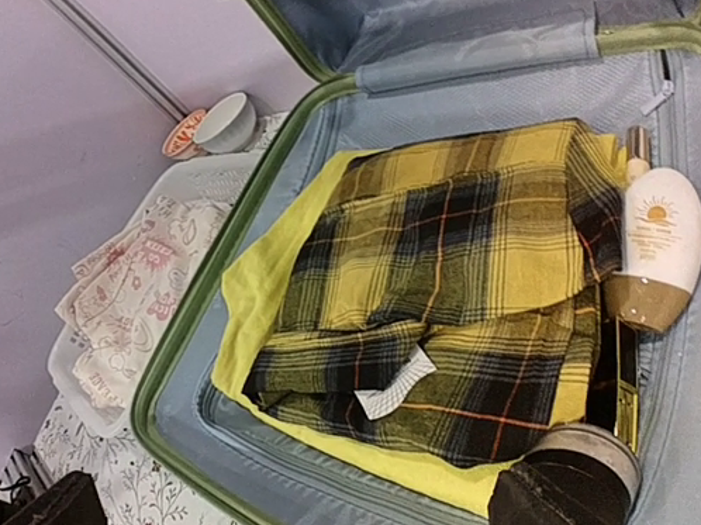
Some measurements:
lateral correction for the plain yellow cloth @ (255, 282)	left
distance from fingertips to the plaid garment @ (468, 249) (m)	0.217
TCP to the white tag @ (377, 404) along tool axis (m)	0.140
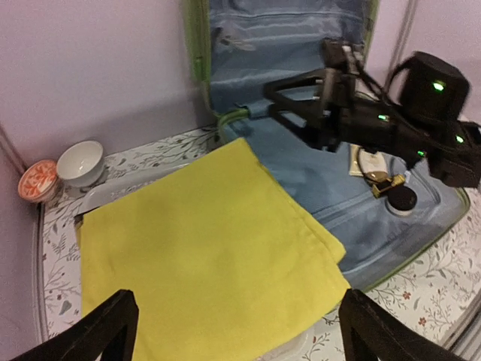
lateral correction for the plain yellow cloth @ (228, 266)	left
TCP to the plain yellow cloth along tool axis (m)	0.144
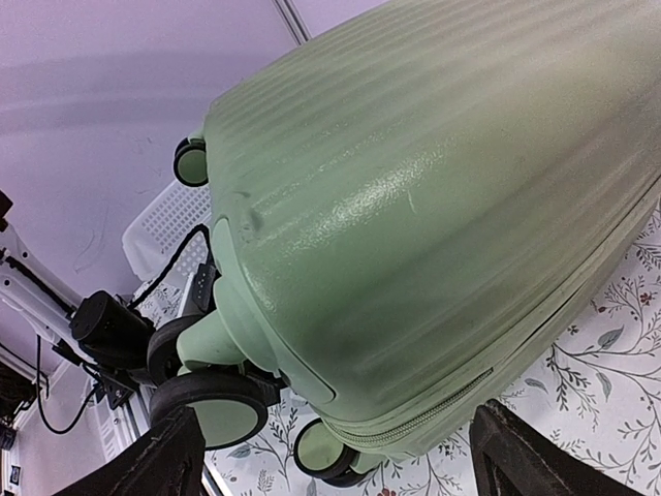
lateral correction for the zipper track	right
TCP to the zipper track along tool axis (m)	0.049
